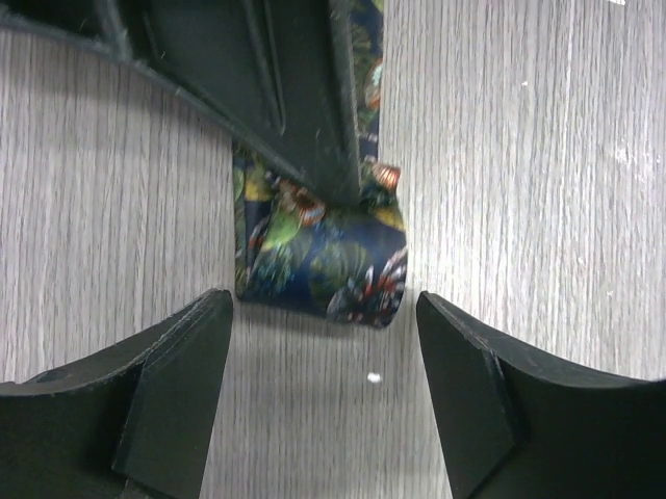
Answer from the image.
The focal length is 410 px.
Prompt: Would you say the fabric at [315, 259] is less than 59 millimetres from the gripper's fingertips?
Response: yes

